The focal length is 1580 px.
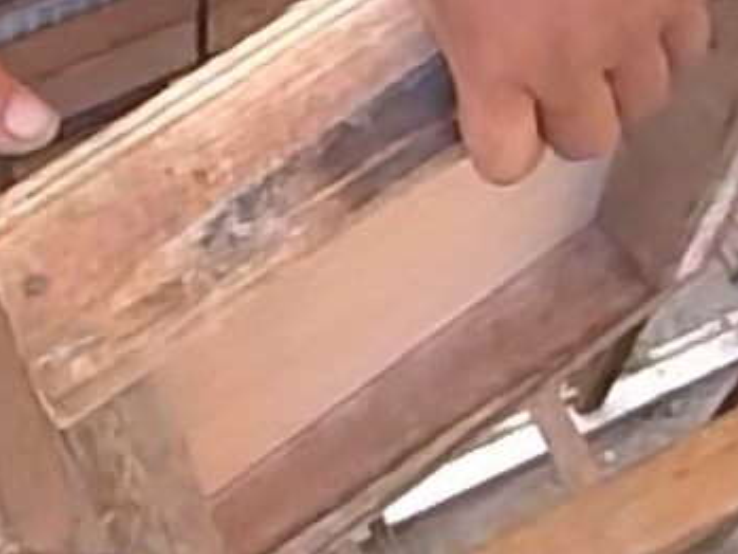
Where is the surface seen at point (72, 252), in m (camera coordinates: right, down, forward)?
(-0.093, -0.008, 0.492)

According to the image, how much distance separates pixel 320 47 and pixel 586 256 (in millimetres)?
393

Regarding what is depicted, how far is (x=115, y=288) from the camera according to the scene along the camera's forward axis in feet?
1.599

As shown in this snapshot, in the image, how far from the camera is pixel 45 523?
40.5 cm

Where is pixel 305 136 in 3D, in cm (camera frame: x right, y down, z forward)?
(-2.1, -4.5, 50.8)

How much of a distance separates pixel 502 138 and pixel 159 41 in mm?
451

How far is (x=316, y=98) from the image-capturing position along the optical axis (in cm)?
51.4

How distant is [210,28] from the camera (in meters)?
0.932

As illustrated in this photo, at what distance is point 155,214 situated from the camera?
1.631 ft

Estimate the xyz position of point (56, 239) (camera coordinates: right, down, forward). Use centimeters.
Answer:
(-9.9, -1.2, 49.5)

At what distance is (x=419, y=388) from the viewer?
87.4 cm

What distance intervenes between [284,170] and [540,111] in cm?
8.7

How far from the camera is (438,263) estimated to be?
0.823 metres

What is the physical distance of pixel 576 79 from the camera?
51.1 cm

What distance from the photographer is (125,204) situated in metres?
0.499

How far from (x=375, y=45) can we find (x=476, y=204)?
313 millimetres
